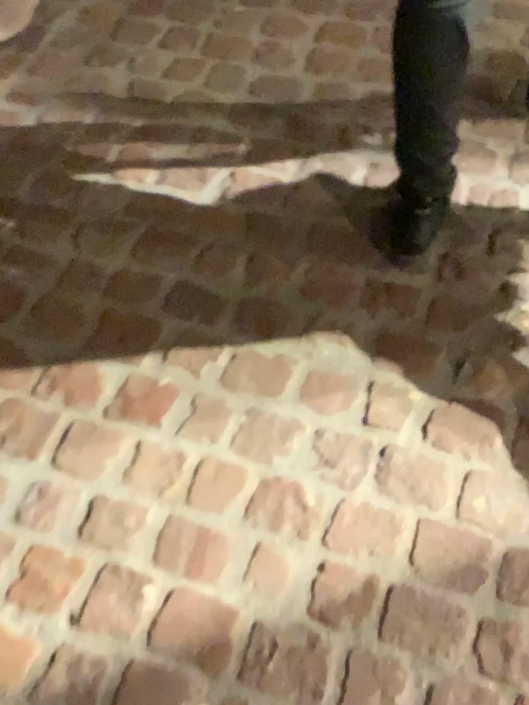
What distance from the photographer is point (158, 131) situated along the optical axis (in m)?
2.11

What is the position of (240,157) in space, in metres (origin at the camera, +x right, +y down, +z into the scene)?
(-0.04, -0.37, 2.05)

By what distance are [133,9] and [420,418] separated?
1272 millimetres

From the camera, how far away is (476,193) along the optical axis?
1.97 m

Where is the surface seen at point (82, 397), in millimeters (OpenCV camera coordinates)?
(-275, 69, 1649)

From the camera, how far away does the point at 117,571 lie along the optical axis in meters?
1.45

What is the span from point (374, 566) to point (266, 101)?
106 centimetres

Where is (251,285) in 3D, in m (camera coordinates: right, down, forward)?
(-0.02, -0.11, 1.81)

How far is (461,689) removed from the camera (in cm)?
135

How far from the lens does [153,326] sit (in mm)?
1749

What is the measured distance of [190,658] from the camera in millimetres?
1370

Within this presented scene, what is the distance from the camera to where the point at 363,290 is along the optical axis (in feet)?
5.91

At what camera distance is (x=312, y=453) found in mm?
1584

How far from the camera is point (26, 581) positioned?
4.72 ft

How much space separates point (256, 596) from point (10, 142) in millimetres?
1087
